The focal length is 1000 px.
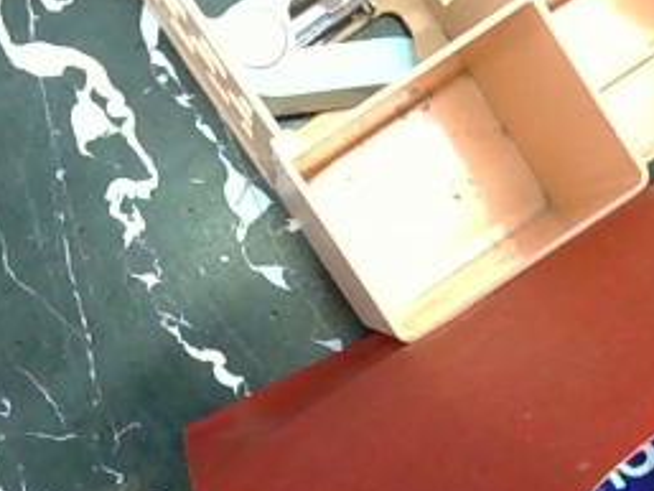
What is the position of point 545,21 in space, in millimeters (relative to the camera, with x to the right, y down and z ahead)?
(60, -60, 287)

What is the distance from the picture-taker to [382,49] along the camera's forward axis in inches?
13.52

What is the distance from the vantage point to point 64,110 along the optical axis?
36.4cm

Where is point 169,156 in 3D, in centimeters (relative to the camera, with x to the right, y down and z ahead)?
(-5.7, -3.1, 36.6)

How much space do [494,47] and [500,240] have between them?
2.84 inches

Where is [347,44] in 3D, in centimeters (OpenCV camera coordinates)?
(0.6, -6.5, 34.3)

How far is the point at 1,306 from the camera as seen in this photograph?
1.177 ft

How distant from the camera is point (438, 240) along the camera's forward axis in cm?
36.9

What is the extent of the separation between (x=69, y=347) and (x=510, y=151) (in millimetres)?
175

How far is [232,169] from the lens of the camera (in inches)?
14.46

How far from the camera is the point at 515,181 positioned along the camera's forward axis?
1.221 feet

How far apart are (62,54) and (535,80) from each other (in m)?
0.166

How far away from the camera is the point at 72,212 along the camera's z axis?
36.2cm

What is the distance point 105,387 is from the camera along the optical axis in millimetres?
360

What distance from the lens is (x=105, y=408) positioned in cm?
36.0
